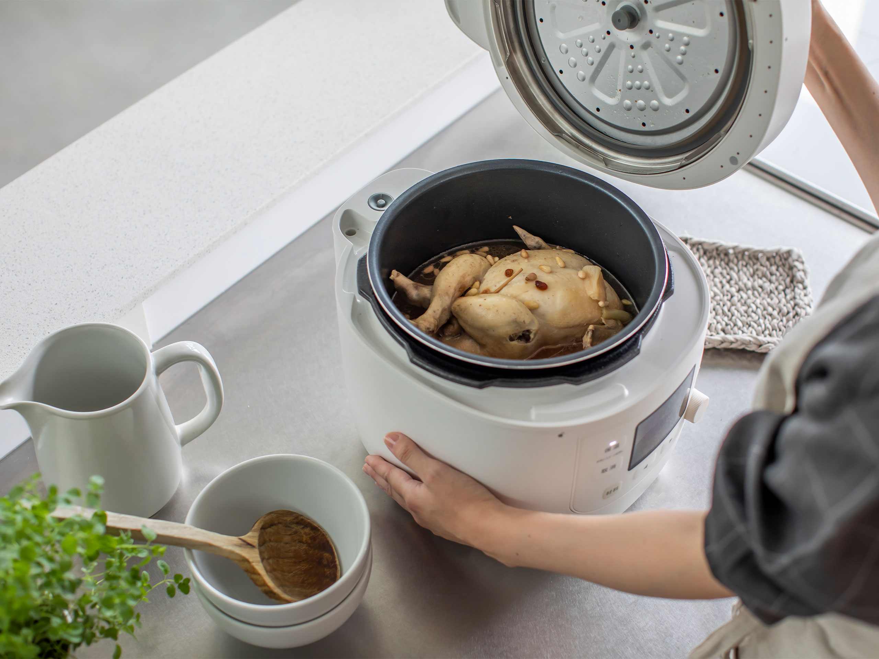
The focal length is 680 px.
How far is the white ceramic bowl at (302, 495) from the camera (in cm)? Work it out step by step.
Edges: (185, 523), (369, 523)
True size ≈ 20.5 cm
Size in the image = 369 − 185 = 184 px
Distance = focal length × true size ÷ size in the image = 680 × 20.5 ÷ 184 = 75.8 cm
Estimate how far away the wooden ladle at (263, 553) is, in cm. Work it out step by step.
Edges: (107, 511), (305, 599)
True size ≈ 23.1 cm
Size in the image = √((305 − 107)² + (599 − 511)²) = 217 px
Distance = focal length × true size ÷ size in the image = 680 × 23.1 ÷ 217 = 72.4 cm
